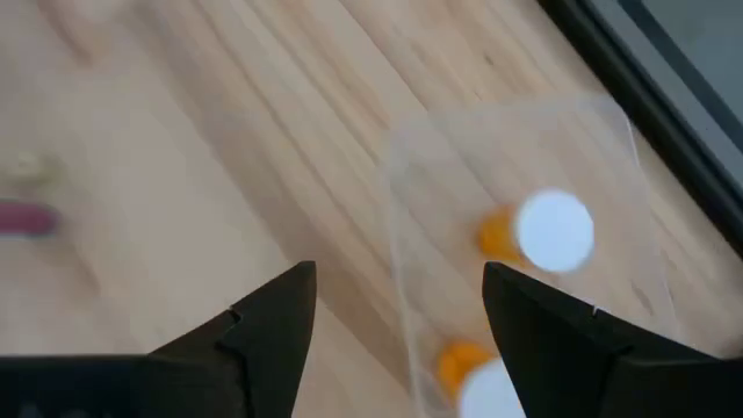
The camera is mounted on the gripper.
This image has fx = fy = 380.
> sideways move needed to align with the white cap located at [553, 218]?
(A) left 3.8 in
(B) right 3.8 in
B
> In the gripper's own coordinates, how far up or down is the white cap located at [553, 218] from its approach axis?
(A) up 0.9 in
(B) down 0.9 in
B
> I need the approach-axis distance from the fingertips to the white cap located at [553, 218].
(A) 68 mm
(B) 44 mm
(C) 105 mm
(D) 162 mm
C
